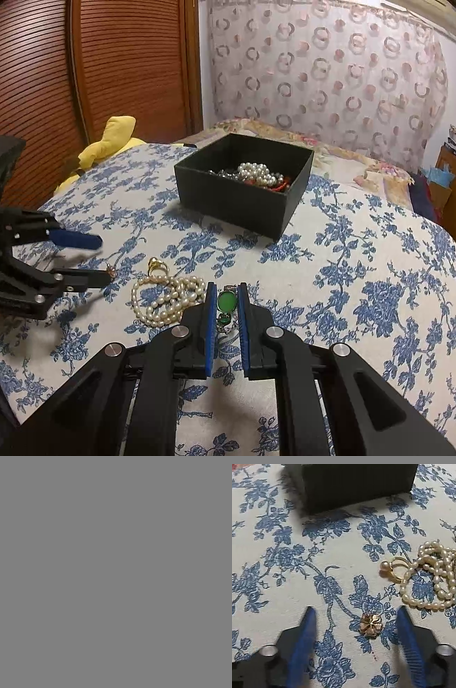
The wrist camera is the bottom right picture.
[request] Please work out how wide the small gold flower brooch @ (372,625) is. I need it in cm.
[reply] 1.6 centimetres
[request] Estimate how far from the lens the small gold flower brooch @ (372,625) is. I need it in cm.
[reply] 13.1 centimetres
